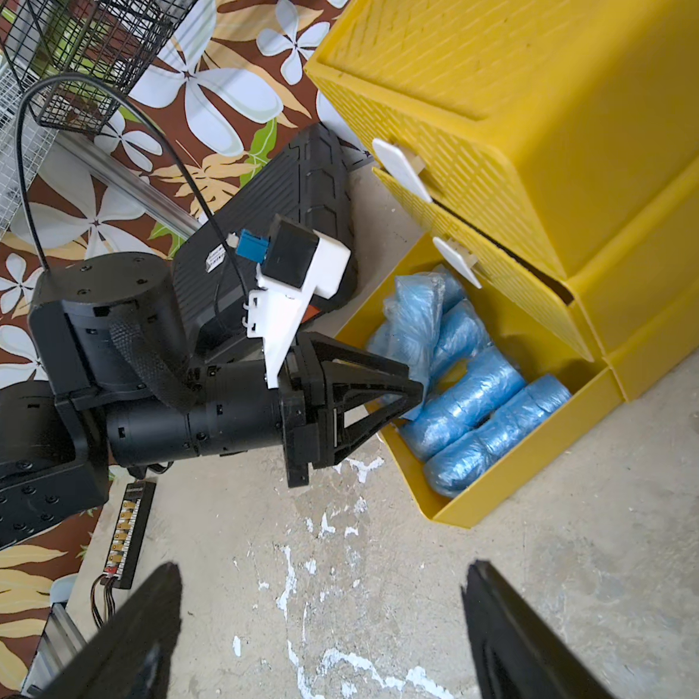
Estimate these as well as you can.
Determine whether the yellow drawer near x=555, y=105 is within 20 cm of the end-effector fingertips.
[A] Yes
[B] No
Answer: [A] Yes
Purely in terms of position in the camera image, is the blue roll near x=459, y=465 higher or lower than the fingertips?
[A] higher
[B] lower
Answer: [A] higher
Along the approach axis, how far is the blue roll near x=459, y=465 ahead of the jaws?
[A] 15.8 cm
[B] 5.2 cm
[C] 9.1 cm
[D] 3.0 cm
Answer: [A] 15.8 cm
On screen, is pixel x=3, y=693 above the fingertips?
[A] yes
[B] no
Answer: [B] no
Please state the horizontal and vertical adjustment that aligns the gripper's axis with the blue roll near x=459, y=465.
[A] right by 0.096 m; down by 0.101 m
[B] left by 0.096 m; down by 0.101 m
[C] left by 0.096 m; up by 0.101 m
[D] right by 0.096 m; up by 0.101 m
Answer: [A] right by 0.096 m; down by 0.101 m
